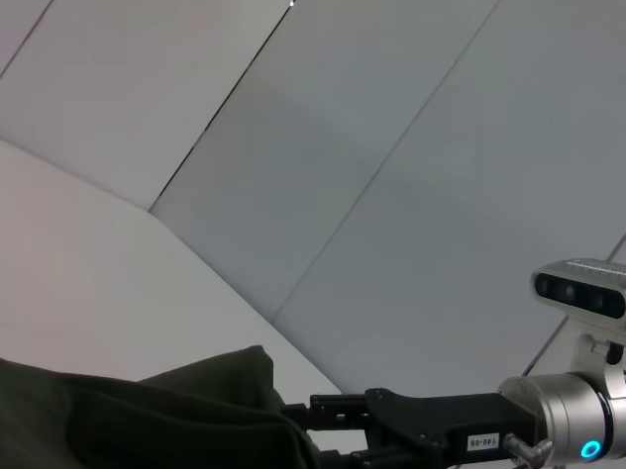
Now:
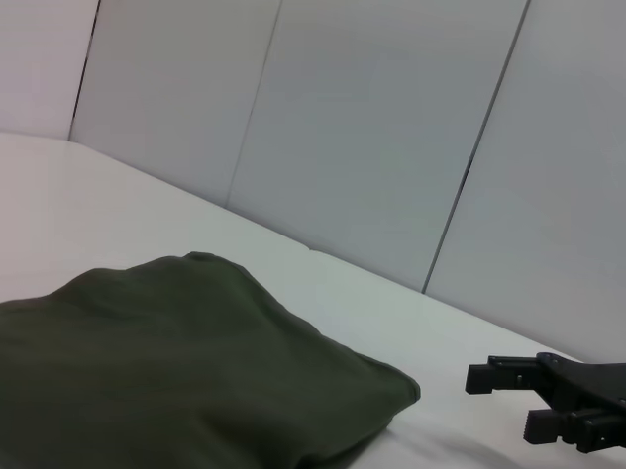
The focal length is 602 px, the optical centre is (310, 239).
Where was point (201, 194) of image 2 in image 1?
[252, 302]
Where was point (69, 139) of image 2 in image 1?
[150, 211]
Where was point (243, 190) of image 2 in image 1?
[294, 312]
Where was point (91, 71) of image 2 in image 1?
[194, 159]
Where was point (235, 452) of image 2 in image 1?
out of view
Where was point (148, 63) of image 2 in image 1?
[247, 168]
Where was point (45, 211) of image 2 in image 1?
[112, 275]
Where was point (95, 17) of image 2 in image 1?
[216, 114]
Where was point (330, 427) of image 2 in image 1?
out of view
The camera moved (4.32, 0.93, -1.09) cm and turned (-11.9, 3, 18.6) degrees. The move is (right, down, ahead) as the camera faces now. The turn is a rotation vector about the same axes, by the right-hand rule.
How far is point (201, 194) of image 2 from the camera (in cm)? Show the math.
In image 1: (252, 302)
Lens distortion: small
Corrected for the turn = (252, 302) rotated by (11.9, -3, -18.6) degrees = (224, 199)
Disparity in x = 224 - 201 = 23 px
Pixels from centre = 224 - 310 = -86 px
Depth = (focal length × move right - pixels from centre × move ahead) / disparity = (602 × 4.32 - (-86) × (-1.09)) / 23 = (2600.64 - 93.74) / 23 = 2506.9 / 23 = 109.0 cm
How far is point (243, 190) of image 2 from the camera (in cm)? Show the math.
In image 1: (294, 312)
Lens distortion: small
Corrected for the turn = (294, 312) rotated by (11.9, -3, -18.6) degrees = (267, 195)
Disparity in x = 267 - 243 = 24 px
Pixels from centre = 267 - 310 = -43 px
Depth = (focal length × move right - pixels from centre × move ahead) / disparity = (602 × 4.32 - (-43) × (-1.09)) / 24 = (2600.64 - 46.87) / 24 = 2553.77 / 24 = 106.4 cm
